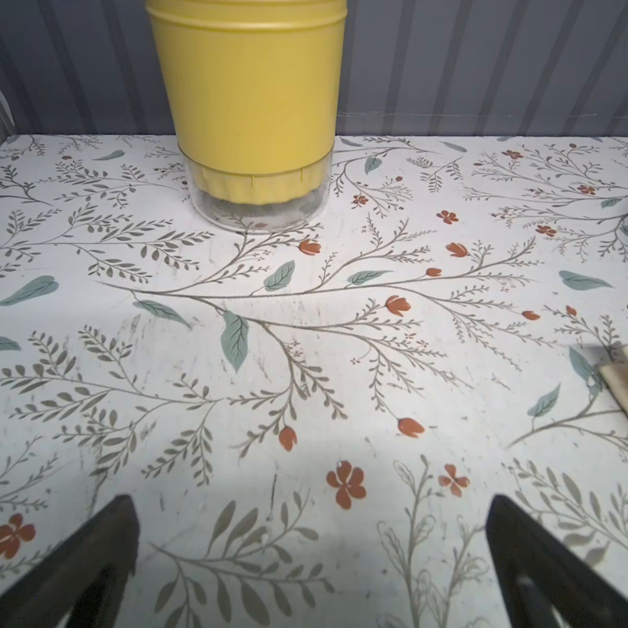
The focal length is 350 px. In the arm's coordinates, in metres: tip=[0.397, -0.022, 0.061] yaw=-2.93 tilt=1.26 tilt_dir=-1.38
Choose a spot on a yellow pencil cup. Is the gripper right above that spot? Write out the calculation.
Yellow pencil cup: pixel (248, 55)
Spot straight below the gripper: (304, 559)
Gap right in the image ≈ -0.032 m
Gap up in the image ≈ 0.169 m
Image right, in the arm's axes = (cos(yaw), sin(yaw)) = (cos(-2.93), sin(-2.93)) = (-0.978, -0.210)
Image up, in the arm's axes = (-sin(yaw), cos(yaw)) = (0.210, -0.978)
Move = gap right * image right + gap up * image up = -0.032 * (-0.978, -0.210) + 0.169 * (0.210, -0.978) = (0.067, -0.159) m
Goal = tip + move = (0.397, -0.022) + (0.067, -0.159) = (0.464, -0.181) m
Length of the move = sqrt(0.067^2 + (-0.159)^2) = 0.173 m
Lined up (within 0.02 m)? 0.173 >= 0.02, so no
